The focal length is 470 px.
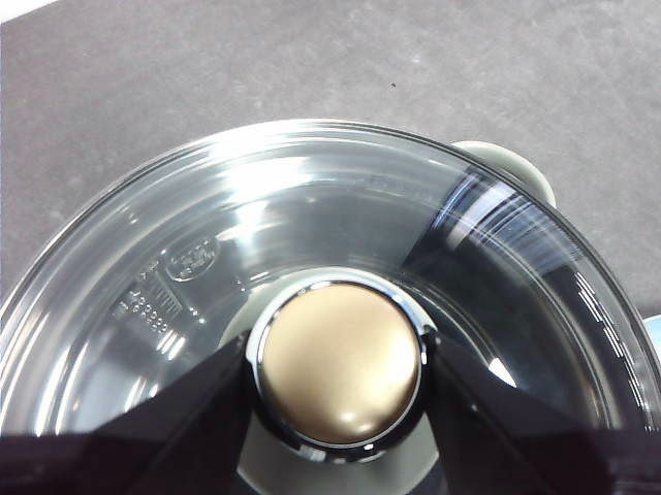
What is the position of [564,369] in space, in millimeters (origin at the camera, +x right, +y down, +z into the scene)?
(77, 42, 161)

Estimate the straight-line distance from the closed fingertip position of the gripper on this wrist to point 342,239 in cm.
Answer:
6.0

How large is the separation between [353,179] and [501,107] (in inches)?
11.71

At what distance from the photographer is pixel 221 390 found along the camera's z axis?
95 mm

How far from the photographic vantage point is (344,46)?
452 millimetres

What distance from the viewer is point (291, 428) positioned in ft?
0.34

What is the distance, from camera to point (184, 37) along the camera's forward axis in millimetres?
449

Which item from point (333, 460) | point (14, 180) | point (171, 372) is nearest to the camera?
point (333, 460)

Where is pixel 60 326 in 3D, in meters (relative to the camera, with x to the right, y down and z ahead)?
(-0.090, 0.025, 0.152)

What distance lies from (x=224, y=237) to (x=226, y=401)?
0.09 m

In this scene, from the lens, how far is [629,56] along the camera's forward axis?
1.501 feet

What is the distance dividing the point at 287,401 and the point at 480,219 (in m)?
0.10

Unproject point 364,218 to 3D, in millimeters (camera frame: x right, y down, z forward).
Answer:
(10, -12, 182)

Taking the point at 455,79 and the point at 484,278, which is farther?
the point at 455,79

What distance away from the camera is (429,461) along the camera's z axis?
0.407 ft

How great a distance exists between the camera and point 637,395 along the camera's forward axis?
0.15 m

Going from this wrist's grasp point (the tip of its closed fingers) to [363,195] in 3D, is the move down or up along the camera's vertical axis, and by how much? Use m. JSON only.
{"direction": "up", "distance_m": 0.047}

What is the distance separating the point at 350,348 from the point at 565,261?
0.10 m

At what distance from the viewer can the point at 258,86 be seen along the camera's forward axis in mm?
423

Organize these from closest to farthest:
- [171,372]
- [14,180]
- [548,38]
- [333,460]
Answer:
[333,460] → [171,372] → [14,180] → [548,38]

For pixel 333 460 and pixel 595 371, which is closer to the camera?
pixel 333 460

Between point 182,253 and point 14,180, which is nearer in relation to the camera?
point 182,253

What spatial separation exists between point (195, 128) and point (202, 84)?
5.2 centimetres

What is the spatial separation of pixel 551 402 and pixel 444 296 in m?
0.05

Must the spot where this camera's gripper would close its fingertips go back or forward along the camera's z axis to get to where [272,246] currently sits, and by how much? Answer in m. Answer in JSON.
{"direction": "forward", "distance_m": 0.050}

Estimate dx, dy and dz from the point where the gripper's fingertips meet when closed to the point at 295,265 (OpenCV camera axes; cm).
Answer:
(-1.7, -2.0, 5.2)

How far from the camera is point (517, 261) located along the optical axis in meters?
0.17
